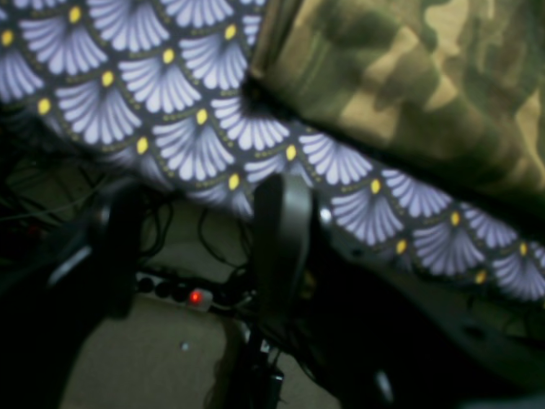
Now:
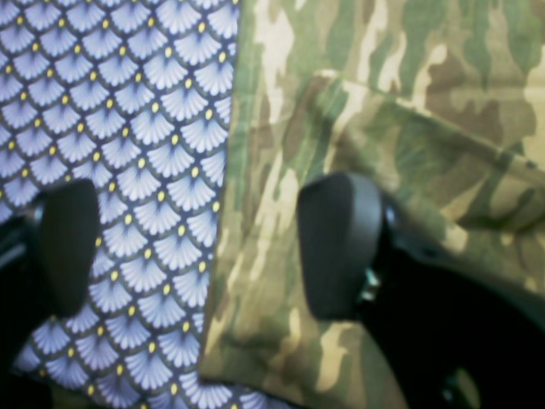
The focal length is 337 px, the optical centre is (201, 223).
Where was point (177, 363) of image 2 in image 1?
[209, 84]
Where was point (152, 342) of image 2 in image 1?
[172, 45]
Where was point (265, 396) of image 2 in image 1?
[335, 137]
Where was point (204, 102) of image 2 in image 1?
out of view
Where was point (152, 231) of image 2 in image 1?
out of view
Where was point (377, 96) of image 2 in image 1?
out of view
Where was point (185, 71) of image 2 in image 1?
out of view
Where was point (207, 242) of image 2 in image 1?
out of view
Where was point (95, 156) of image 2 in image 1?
out of view
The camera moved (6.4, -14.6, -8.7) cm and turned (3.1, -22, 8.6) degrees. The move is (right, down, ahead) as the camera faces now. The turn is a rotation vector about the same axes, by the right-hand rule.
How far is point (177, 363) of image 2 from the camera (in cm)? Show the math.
Same point in image 1: (209, 84)
Lens distortion: small
Without the rotation = (209, 84) rotated by (-3.1, 22, -8.6) degrees = (323, 86)
Parallax in y = 86 - 363 = -277 px
Pixels from centre = 86 - 223 = -137 px
Depth = (focal length * move down - pixels from centre * move ahead) / parallax = (337 * (-14.6) - (-137) * (-8.7)) / (-277) = (-4920.2 - 1191.9) / (-277) = -6112.1 / (-277) = 22.1 cm
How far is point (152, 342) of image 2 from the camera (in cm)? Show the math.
Same point in image 1: (172, 45)
Lens distortion: small
Without the rotation = (172, 45) rotated by (-3.1, 22, -8.6) degrees = (277, 60)
Parallax in y = 60 - 342 = -282 px
Pixels from centre = 60 - 223 = -163 px
Depth = (focal length * move down - pixels from centre * move ahead) / parallax = (337 * (-14.6) - (-163) * (-8.7)) / (-282) = (-4920.2 - 1418.1) / (-282) = -6338.3 / (-282) = 22.5 cm
